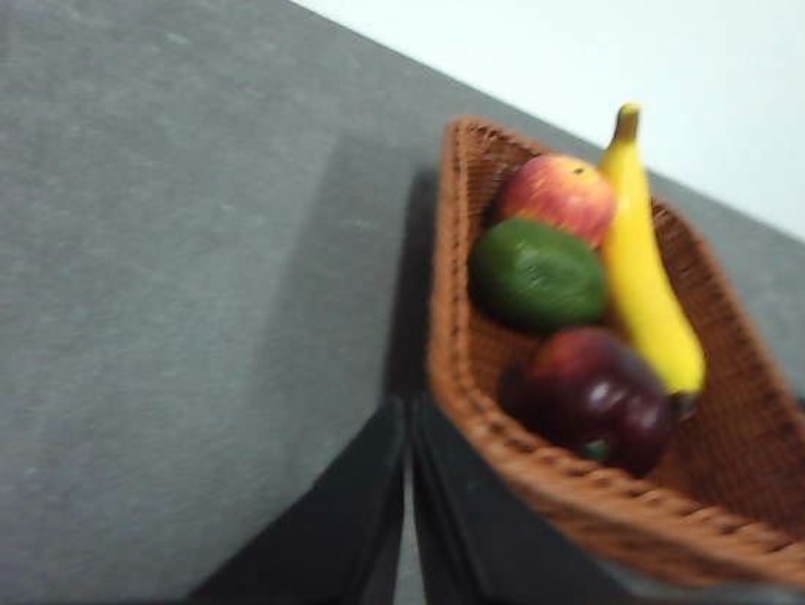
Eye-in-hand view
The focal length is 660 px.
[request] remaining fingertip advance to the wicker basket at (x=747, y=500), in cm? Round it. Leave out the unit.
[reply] 14
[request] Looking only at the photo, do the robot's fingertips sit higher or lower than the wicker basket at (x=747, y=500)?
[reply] higher
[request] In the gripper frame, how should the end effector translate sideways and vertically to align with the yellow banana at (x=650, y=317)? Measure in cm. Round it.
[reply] right 13, down 9
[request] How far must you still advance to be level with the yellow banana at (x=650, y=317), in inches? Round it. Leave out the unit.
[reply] 9
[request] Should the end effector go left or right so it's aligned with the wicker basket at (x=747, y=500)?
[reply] right
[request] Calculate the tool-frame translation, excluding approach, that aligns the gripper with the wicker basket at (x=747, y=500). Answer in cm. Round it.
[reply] right 15, down 14
